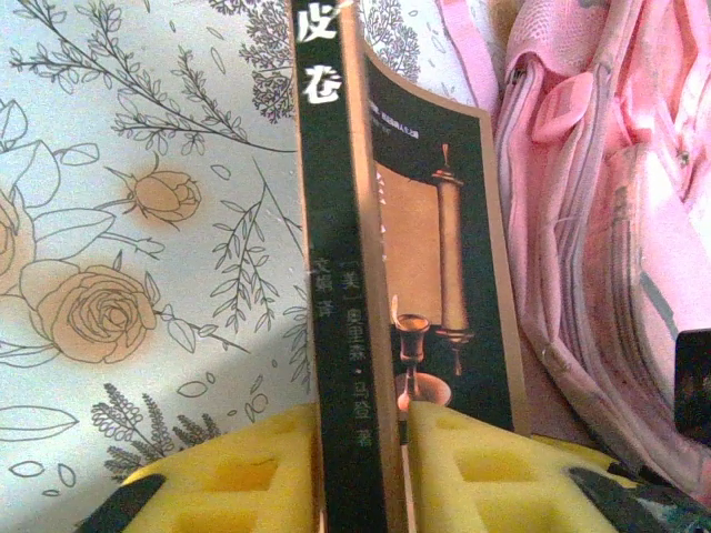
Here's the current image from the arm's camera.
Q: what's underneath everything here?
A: floral-print fabric or sheet
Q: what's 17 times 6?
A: 102
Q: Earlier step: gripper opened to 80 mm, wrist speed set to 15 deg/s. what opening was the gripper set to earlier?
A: 80 mm
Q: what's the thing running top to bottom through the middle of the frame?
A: a book, spine facing the camera
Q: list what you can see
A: book, pink backpack, floral sheet, yellow gripper fingers
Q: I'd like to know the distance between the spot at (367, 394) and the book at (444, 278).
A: Approximately 0.113 m
